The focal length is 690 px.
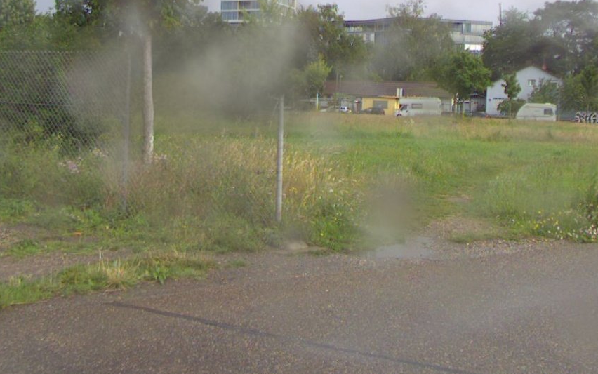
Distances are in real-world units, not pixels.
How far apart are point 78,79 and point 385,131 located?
15685 millimetres

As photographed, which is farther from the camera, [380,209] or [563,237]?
[380,209]

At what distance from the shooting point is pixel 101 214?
26.2ft

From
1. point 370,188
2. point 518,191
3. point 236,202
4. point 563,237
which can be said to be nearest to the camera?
point 236,202

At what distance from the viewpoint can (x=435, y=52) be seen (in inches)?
2744

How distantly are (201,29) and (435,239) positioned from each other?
344 centimetres

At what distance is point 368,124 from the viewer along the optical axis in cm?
2732

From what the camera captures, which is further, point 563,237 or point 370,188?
point 370,188

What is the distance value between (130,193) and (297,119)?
864 inches

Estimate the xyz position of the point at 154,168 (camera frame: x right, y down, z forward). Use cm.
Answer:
(-188, -23, 891)

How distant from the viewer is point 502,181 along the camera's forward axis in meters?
11.7

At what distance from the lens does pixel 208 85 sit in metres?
7.51

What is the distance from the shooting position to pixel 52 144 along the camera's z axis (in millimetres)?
9906

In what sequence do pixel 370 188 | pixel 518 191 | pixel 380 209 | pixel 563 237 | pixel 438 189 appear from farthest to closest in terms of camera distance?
pixel 438 189, pixel 518 191, pixel 370 188, pixel 380 209, pixel 563 237

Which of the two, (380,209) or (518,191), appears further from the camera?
(518,191)

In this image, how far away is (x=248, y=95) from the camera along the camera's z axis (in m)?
7.36

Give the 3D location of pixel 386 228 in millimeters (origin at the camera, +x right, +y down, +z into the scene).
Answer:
(999, 450, 8330)

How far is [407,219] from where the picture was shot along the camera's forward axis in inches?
355

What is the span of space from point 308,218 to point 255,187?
0.73 metres

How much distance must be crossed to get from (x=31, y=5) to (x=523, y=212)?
36.3m

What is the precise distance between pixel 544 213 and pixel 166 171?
4800mm

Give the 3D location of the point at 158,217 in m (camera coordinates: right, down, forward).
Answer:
(-1.57, 0.33, 7.71)

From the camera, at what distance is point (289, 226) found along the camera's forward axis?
24.4 ft
